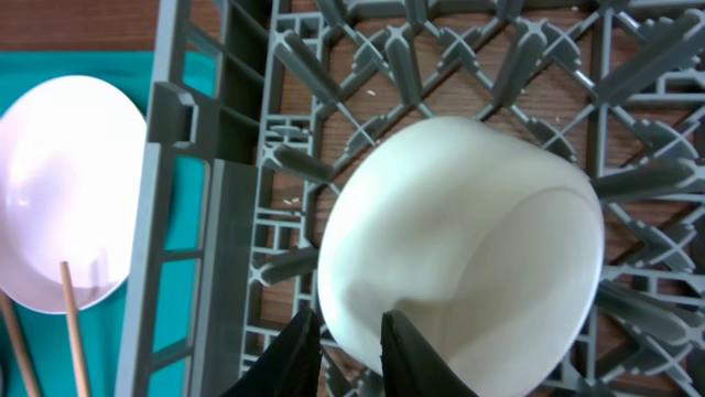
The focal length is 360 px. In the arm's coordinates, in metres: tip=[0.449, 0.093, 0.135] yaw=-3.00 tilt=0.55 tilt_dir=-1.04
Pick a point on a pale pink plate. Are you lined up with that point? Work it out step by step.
Pale pink plate: pixel (72, 126)
Going straight down, the gripper lands at: (362, 311)
Gap right in the image: about -0.274 m
Gap up in the image: about 0.109 m
Image right, in the arm's axes = (cos(yaw), sin(yaw)) = (cos(-3.00), sin(-3.00)) = (-0.990, -0.141)
Image up, in the arm's axes = (-sin(yaw), cos(yaw)) = (0.141, -0.990)
Move = gap right * image right + gap up * image up = -0.274 * (-0.990, -0.141) + 0.109 * (0.141, -0.990) = (0.287, -0.069) m
New position = tip + move = (0.449, 0.093) + (0.287, -0.069) = (0.736, 0.024) m
Length of the move = sqrt(0.287^2 + (-0.069)^2) = 0.295 m
Lined up (within 0.02 m)? 0.295 >= 0.02, so no
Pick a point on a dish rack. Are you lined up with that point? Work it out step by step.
Dish rack: pixel (625, 84)
Going straight down, the gripper lands at: (362, 311)
Gap right in the image: about 0.115 m
Gap up in the image: about 0.097 m
Image right, in the arm's axes = (cos(yaw), sin(yaw)) = (cos(-3.00), sin(-3.00)) = (-0.990, -0.141)
Image up, in the arm's axes = (-sin(yaw), cos(yaw)) = (0.141, -0.990)
Move = gap right * image right + gap up * image up = 0.115 * (-0.990, -0.141) + 0.097 * (0.141, -0.990) = (-0.100, -0.112) m
New position = tip + move = (0.449, 0.093) + (-0.100, -0.112) = (0.349, -0.019) m
Length of the move = sqrt((-0.100)^2 + (-0.112)^2) = 0.150 m
Lined up (within 0.02 m)? 0.150 >= 0.02, so no
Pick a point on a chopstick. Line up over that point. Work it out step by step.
Chopstick: pixel (72, 310)
Going straight down, the gripper lands at: (362, 311)
Gap right in the image: about -0.231 m
Gap up in the image: about -0.036 m
Image right, in the arm's axes = (cos(yaw), sin(yaw)) = (cos(-3.00), sin(-3.00)) = (-0.990, -0.141)
Image up, in the arm's axes = (-sin(yaw), cos(yaw)) = (0.141, -0.990)
Move = gap right * image right + gap up * image up = -0.231 * (-0.990, -0.141) + (-0.036) * (0.141, -0.990) = (0.224, 0.068) m
New position = tip + move = (0.449, 0.093) + (0.224, 0.068) = (0.673, 0.161) m
Length of the move = sqrt(0.224^2 + 0.068^2) = 0.234 m
Lined up to begin with (within 0.02 m)? 0.234 >= 0.02, so no
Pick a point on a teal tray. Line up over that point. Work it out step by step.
Teal tray: pixel (28, 67)
Going straight down, the gripper lands at: (362, 311)
Gap right in the image: about -0.335 m
Gap up in the image: about 0.167 m
Image right, in the arm's axes = (cos(yaw), sin(yaw)) = (cos(-3.00), sin(-3.00)) = (-0.990, -0.141)
Image up, in the arm's axes = (-sin(yaw), cos(yaw)) = (0.141, -0.990)
Move = gap right * image right + gap up * image up = -0.335 * (-0.990, -0.141) + 0.167 * (0.141, -0.990) = (0.355, -0.118) m
New position = tip + move = (0.449, 0.093) + (0.355, -0.118) = (0.804, -0.025) m
Length of the move = sqrt(0.355^2 + (-0.118)^2) = 0.374 m
Lined up to begin with (within 0.02 m)? 0.374 >= 0.02, so no
